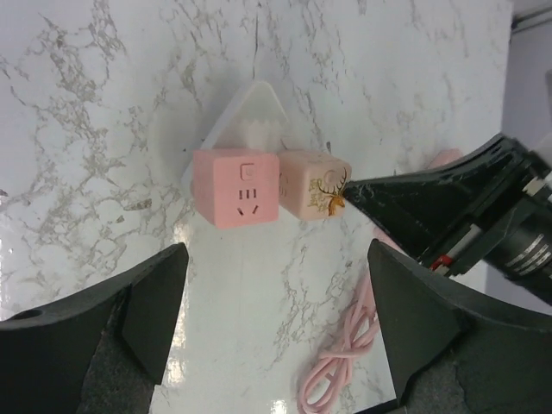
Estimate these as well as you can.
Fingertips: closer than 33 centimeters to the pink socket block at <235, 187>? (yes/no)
yes
